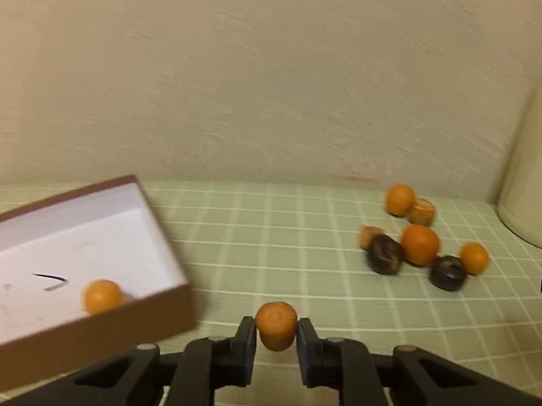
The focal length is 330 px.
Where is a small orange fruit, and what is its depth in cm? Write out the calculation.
Location: (276, 326)
Edges: (276, 301), (276, 351)
Size in the image = 351 - 301 = 50 px
Physical size: about 2.3 cm
Depth = focal length * physical size / size in the image = 330 * 2.3 / 50 = 15.2 cm
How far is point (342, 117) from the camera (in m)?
0.401
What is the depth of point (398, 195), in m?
0.365
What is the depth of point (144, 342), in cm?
21.0
